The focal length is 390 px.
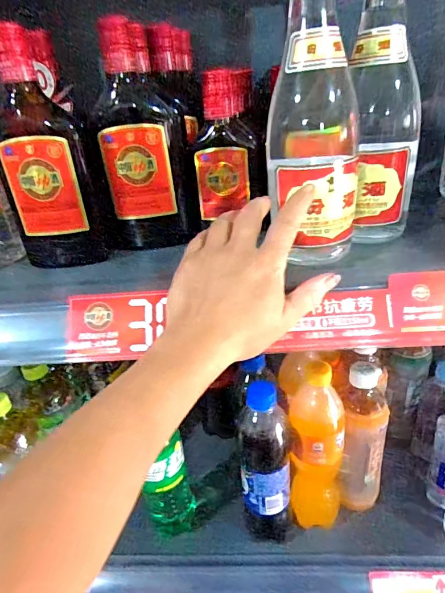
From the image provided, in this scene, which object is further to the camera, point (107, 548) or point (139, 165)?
point (139, 165)

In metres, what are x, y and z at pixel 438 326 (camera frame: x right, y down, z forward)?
(0.156, 0.022, 0.286)

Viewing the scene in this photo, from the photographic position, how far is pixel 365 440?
18.72 inches

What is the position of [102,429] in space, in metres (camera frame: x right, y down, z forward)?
(-0.069, 0.077, 0.227)

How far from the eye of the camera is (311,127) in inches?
12.08

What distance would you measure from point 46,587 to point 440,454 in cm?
48.8

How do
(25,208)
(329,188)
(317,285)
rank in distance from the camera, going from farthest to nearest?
(25,208), (329,188), (317,285)

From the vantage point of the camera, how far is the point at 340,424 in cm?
44.3

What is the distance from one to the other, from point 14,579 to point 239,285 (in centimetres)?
19.9

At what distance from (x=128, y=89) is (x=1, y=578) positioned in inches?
14.39

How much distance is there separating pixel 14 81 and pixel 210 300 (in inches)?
9.69

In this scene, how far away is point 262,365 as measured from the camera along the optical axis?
0.481 meters

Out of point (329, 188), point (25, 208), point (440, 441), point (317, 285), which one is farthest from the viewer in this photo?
point (440, 441)

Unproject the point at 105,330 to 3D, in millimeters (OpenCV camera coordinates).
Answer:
(-91, 27, 307)

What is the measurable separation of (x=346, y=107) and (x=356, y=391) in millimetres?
317

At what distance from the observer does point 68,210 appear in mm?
369

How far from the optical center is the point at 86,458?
221 millimetres

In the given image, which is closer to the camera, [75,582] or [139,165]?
[75,582]

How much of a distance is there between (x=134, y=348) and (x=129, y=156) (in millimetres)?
186

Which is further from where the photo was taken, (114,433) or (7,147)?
(7,147)

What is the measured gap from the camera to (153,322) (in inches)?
12.03

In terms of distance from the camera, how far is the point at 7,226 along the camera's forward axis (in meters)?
0.430

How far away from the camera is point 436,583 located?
1.513 feet
